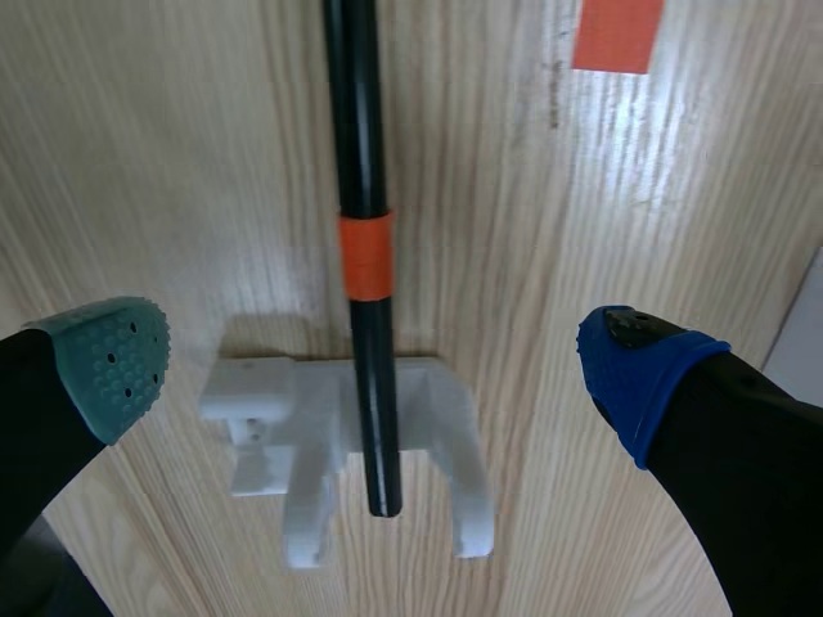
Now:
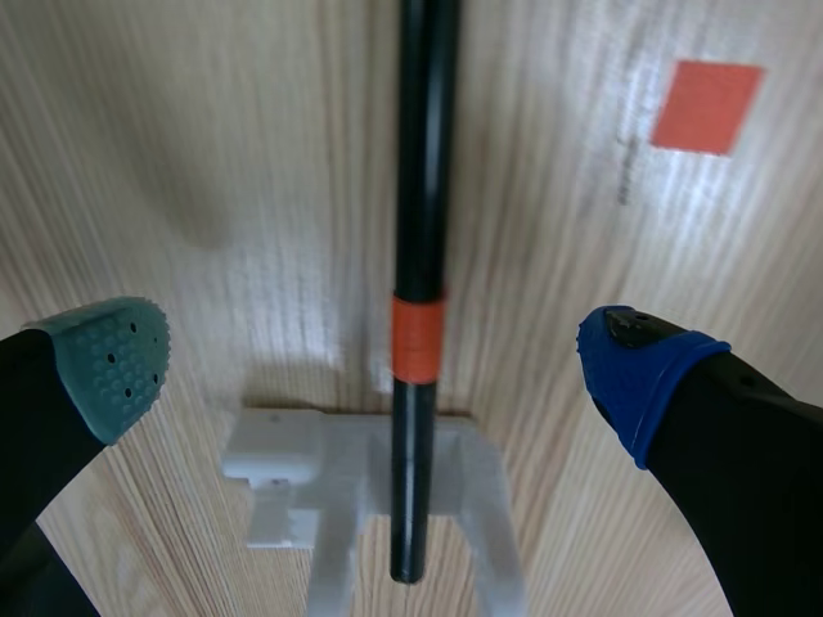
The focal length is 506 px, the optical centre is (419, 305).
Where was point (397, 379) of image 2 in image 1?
[352, 300]
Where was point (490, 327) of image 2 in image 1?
[445, 261]
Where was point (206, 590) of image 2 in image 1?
[202, 562]
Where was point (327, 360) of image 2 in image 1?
[294, 306]
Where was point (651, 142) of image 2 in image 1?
[573, 64]
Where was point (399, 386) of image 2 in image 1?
[355, 307]
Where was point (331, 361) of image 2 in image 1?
[298, 307]
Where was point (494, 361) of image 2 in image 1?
[453, 297]
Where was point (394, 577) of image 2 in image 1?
[373, 513]
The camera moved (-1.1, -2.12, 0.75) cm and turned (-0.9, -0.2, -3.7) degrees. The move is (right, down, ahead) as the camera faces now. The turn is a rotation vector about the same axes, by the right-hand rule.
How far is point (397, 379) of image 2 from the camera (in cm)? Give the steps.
Same point in image 1: (352, 300)
Lens distortion: small
Corrected for the turn = (352, 300) rotated by (0.9, 0.2, 3.7) degrees = (354, 288)
Shift in y = 288 - 379 = -91 px
Pixels from centre = 288 - 305 = -17 px
Depth = (focal length × move down - pixels from centre × move ahead) / shift = (506 × (-2.12) - (-17) × 0.75) / (-91) = (-1072.72 - (-12.75)) / (-91) = -1059.97 / (-91) = 11.6 cm
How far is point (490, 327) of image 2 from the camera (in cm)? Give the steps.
Same point in image 1: (445, 261)
Lens distortion: small
Corrected for the turn = (445, 261) rotated by (0.9, 0.2, 3.7) degrees = (450, 255)
Shift in y = 255 - 327 = -72 px
Pixels from centre = 255 - 305 = -50 px
Depth = (focal length × move down - pixels from centre × move ahead) / shift = (506 × (-2.12) - (-50) × 0.75) / (-72) = (-1072.72 - (-37.5)) / (-72) = -1035.22 / (-72) = 14.4 cm
